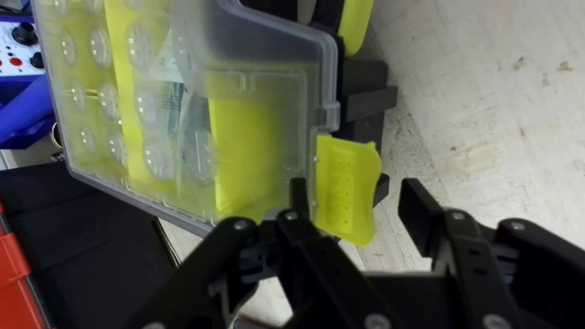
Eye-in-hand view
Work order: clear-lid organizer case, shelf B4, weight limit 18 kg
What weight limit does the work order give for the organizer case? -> 18 kg
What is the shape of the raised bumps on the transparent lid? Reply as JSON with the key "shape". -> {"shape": "round"}
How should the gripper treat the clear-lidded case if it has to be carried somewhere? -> Keep it level, with the lid fastened.
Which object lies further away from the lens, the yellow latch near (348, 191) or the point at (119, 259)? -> point at (119, 259)
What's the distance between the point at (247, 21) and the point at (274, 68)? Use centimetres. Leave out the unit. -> 3.0
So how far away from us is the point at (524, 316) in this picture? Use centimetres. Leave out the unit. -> 7.9
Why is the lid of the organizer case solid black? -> It isn't; the lid is clear plastic.
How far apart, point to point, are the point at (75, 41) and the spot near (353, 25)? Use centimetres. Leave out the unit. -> 24.1
